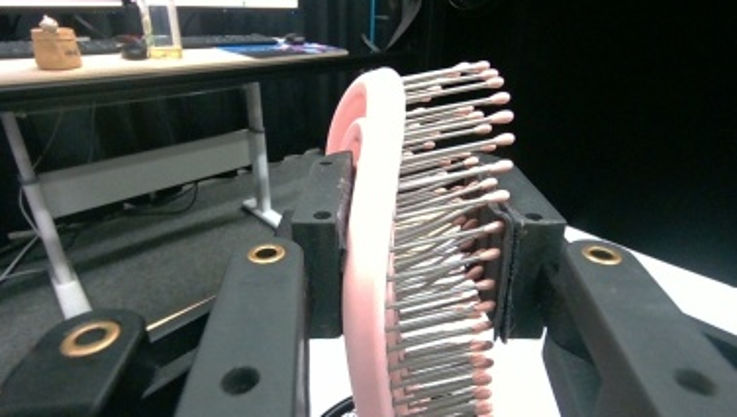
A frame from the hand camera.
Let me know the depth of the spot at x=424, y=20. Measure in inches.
50.4 in
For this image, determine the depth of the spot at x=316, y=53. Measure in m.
1.259 m
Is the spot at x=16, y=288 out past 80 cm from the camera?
Yes
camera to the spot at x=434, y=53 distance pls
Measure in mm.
1323 mm
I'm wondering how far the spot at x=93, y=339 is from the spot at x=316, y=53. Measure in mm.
1293 mm
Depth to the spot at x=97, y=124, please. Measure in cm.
163.8 cm
